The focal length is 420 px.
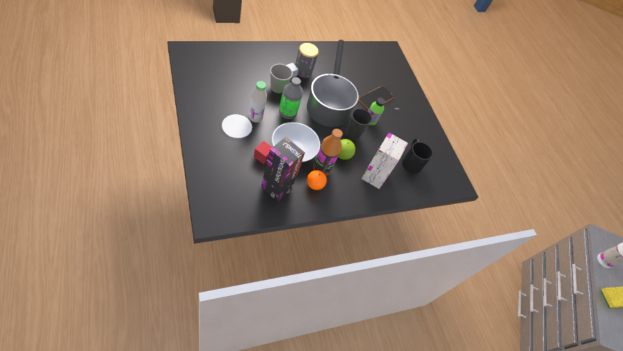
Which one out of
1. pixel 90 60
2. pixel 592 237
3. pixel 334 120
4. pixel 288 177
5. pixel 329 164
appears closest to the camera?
pixel 288 177

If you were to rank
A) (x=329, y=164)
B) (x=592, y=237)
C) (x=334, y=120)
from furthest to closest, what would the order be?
(x=592, y=237) > (x=334, y=120) > (x=329, y=164)

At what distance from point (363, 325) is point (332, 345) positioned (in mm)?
168

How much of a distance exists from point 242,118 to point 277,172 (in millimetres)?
339

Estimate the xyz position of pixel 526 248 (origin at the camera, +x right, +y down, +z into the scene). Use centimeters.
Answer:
(112.7, 38.5, 218.1)

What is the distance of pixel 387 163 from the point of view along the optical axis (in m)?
1.28

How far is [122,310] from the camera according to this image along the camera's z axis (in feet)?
5.23

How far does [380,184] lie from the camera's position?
1.37 m

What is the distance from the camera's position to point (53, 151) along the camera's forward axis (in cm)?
188.3

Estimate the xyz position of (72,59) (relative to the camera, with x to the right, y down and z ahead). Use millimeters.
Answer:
(-1259, -610, 2188)

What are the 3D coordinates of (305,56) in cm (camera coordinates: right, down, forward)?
(-2.1, -43.1, 150.9)

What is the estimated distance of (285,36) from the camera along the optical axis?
8.757 ft

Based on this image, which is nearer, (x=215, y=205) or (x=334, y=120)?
(x=215, y=205)

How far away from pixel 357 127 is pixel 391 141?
0.520 ft

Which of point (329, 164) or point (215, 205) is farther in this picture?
point (329, 164)

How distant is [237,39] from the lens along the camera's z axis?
255.5 centimetres

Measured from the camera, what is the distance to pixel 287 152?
1134mm

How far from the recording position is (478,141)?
2.54 meters

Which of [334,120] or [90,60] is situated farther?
[90,60]

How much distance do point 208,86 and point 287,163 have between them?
54.2 cm

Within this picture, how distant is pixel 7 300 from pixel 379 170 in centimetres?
142.7

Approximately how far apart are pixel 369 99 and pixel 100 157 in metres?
1.26

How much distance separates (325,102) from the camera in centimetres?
154.6
